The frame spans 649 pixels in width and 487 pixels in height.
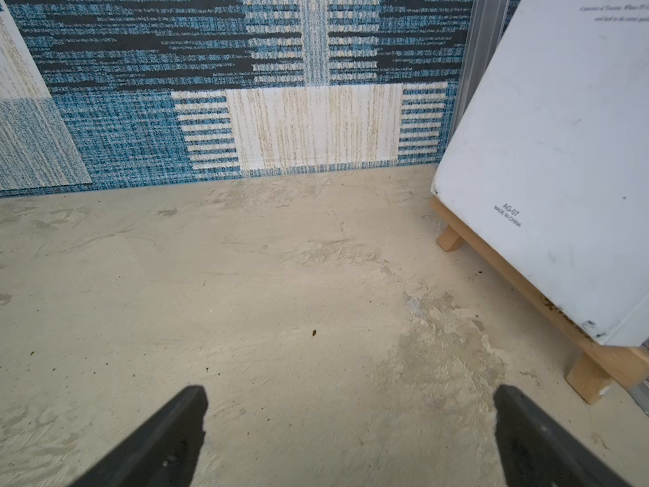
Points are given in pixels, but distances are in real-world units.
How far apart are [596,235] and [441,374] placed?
0.128 m

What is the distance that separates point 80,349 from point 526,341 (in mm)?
347

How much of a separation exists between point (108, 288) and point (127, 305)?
33 mm

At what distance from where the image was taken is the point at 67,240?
0.355 m

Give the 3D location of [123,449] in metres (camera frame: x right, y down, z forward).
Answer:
(-0.045, 0.043, 0.073)

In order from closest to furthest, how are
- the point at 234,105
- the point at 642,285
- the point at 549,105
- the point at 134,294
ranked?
the point at 642,285, the point at 549,105, the point at 134,294, the point at 234,105

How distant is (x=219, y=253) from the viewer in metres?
0.326

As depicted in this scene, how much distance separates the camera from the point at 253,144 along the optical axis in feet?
1.505

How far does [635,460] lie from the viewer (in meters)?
0.179

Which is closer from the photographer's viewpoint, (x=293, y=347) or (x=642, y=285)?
(x=642, y=285)

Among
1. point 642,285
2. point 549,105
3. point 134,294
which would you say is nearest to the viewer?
point 642,285

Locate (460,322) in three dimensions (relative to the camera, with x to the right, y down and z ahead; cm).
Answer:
(11.5, 6.2, 24.6)

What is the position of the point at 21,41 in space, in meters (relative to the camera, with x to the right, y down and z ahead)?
(-0.344, -0.216, 0.368)

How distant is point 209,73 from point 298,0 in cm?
14.3

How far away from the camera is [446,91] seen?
0.440 m

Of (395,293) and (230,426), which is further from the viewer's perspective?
(395,293)

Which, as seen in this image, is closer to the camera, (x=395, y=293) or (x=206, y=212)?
(x=395, y=293)

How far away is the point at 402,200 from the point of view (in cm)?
39.3

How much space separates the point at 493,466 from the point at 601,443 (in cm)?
8.7

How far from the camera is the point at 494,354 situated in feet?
0.733

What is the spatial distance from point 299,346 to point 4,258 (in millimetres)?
325

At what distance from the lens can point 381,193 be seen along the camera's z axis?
0.405 meters

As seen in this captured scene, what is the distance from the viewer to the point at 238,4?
366mm
